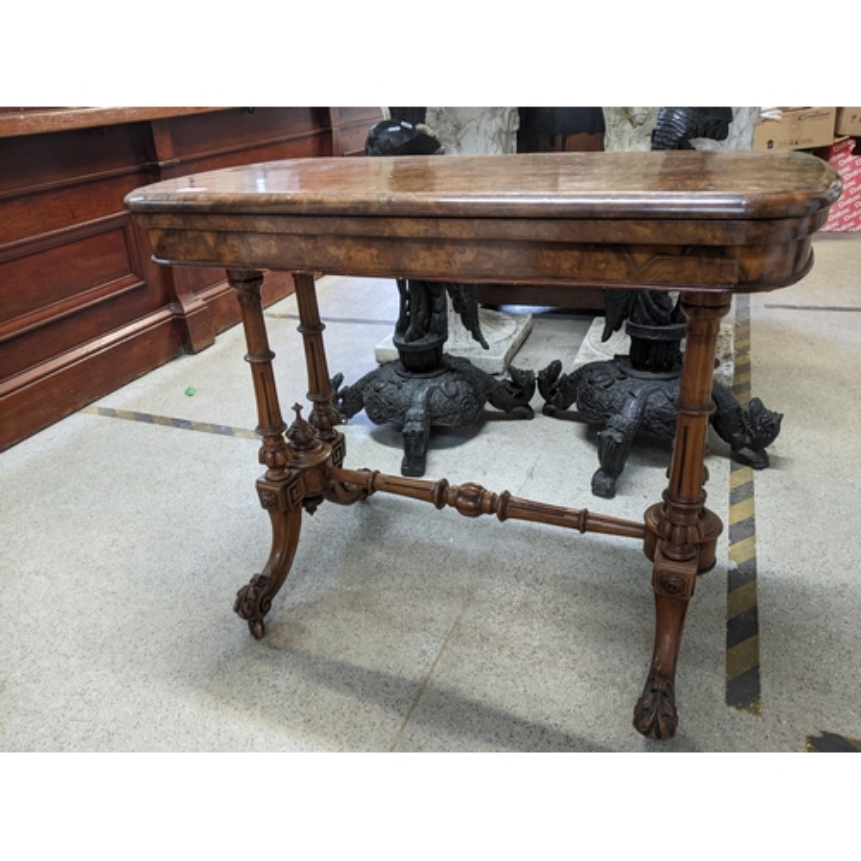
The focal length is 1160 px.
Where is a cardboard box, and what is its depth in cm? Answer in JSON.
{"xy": [796, 130], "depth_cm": 379.5}
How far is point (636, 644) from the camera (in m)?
1.73
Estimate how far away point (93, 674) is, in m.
1.75
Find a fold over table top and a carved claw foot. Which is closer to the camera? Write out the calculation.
Fold over table top: pixel (503, 217), depth ≈ 138.0 cm
Carved claw foot: pixel (656, 710), depth ≈ 155.8 cm
Comparison: 138.0 < 155.8
Answer: fold over table top
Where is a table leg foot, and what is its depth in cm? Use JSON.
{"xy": [665, 646], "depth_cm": 160.7}
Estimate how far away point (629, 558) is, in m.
1.92
